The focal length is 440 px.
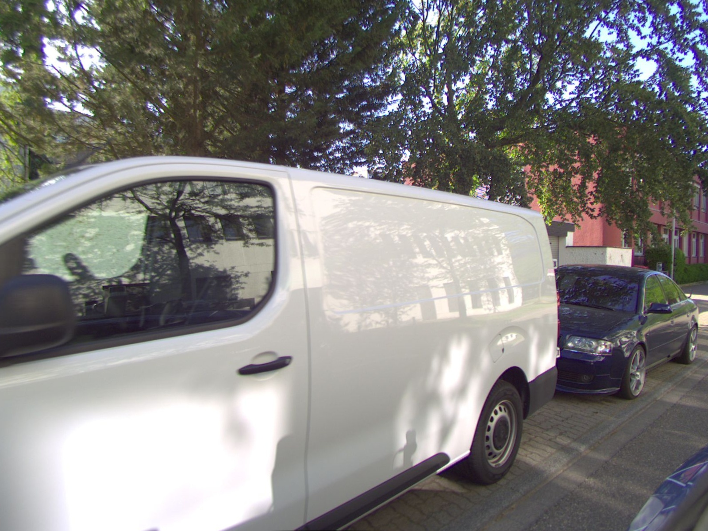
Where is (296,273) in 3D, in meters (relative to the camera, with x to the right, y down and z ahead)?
(-0.24, 0.03, 1.85)

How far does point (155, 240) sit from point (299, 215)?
54 cm

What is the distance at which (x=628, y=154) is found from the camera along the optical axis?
10.1 meters

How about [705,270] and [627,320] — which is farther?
[705,270]

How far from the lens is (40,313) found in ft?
8.18

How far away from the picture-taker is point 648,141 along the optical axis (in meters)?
8.54

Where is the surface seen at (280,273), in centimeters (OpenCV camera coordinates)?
(-30, 3, 175)

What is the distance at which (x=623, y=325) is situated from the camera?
16.5ft

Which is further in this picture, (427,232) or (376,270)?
(427,232)

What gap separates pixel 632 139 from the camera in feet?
26.3

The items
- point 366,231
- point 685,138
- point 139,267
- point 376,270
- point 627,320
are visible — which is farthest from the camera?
point 685,138

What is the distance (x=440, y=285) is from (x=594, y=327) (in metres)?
3.23

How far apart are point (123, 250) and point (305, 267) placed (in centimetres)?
64

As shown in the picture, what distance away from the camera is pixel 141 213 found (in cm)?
141

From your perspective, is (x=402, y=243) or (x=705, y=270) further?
(x=705, y=270)

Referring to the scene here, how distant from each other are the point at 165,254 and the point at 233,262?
24 cm

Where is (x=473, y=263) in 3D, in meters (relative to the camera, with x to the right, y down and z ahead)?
(0.74, -0.01, 2.79)

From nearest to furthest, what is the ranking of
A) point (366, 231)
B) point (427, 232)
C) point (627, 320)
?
point (366, 231), point (427, 232), point (627, 320)

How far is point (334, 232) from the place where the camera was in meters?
2.06

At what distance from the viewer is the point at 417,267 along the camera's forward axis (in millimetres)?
2255

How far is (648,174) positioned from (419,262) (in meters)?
8.39

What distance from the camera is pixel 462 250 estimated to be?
2705 mm

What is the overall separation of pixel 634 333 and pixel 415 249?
3.83 m
